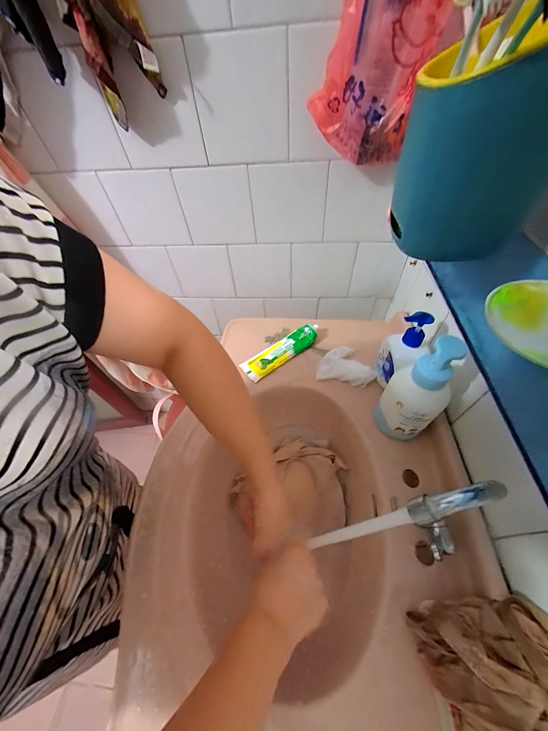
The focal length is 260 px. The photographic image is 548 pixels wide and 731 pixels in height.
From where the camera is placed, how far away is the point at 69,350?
222 mm

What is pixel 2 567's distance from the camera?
163mm

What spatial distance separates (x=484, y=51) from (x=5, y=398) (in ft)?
1.292

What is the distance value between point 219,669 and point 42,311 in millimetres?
343

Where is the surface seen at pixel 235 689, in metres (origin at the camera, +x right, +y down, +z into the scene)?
(-0.033, 0.279, 0.221)

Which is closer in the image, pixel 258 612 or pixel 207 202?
pixel 258 612

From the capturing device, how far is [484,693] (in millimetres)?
232

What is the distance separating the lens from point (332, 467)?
19.02 inches

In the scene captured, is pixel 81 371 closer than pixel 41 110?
Yes

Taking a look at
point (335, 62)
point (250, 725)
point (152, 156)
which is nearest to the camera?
point (250, 725)

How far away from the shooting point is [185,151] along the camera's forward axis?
0.455 m

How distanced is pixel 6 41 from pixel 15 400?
558 millimetres

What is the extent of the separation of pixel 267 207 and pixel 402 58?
276mm

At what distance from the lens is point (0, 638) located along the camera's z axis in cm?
15.9

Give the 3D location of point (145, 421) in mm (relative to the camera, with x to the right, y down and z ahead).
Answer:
(-587, 257, 1170)

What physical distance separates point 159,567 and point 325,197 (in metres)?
0.663

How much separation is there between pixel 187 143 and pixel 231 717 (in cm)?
71.9

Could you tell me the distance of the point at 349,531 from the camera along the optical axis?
272 mm

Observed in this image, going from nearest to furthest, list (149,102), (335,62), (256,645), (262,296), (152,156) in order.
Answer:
(256,645), (335,62), (149,102), (152,156), (262,296)

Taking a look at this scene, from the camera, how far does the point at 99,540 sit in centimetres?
27.2

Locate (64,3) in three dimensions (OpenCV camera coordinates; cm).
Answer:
(-25.1, -43.3, 30.6)

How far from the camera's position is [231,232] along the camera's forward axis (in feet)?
1.838

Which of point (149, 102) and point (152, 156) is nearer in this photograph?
point (149, 102)
